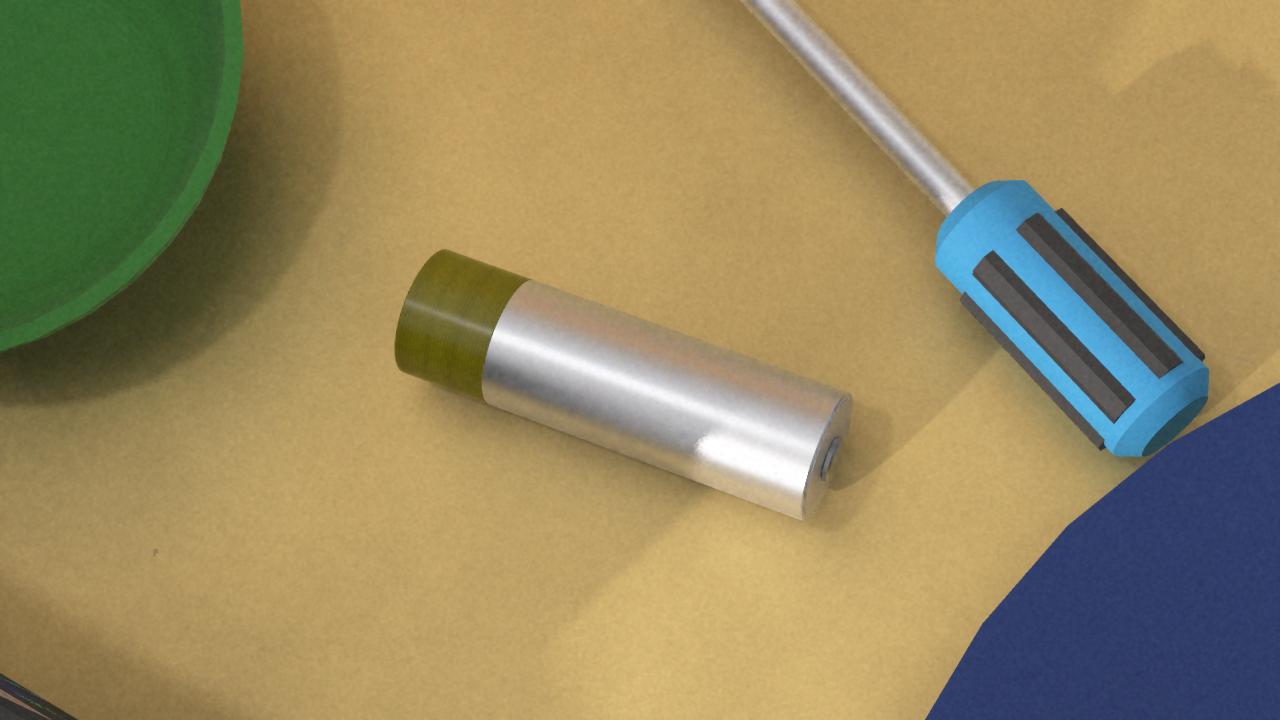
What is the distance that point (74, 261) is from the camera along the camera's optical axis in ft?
1.41

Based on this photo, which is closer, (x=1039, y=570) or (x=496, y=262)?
(x=1039, y=570)

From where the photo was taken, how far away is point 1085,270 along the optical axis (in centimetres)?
38.5

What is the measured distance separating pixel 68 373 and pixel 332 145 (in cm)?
5.8

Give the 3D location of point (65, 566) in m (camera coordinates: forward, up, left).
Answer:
(0.418, -0.034, 0.094)

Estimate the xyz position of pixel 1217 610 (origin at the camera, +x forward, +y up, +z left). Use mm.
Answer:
(372, -36, -84)

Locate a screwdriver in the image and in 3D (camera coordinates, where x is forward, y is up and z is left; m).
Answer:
[1027, 272], at (0.387, 0.013, -0.059)

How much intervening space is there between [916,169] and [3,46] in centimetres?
16.2

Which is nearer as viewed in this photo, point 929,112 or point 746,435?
point 746,435

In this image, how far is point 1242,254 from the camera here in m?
0.40

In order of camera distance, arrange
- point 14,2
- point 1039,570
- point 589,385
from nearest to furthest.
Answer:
point 1039,570 < point 589,385 < point 14,2

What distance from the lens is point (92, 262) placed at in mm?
427

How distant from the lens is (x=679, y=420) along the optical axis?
0.39 metres

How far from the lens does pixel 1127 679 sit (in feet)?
1.21

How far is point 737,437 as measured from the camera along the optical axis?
1.265 ft

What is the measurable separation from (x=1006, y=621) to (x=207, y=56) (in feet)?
0.54

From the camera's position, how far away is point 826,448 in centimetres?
38.8

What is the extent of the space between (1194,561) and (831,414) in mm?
57
